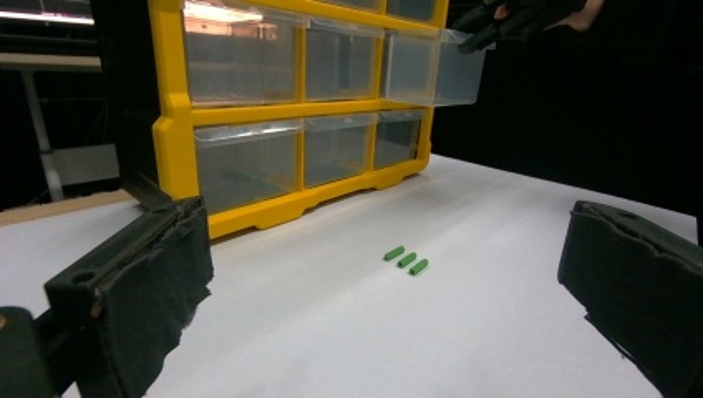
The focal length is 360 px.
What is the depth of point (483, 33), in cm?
38.7
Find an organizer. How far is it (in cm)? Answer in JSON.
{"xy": [274, 128], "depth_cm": 34.1}
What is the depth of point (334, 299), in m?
0.268
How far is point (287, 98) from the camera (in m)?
0.356
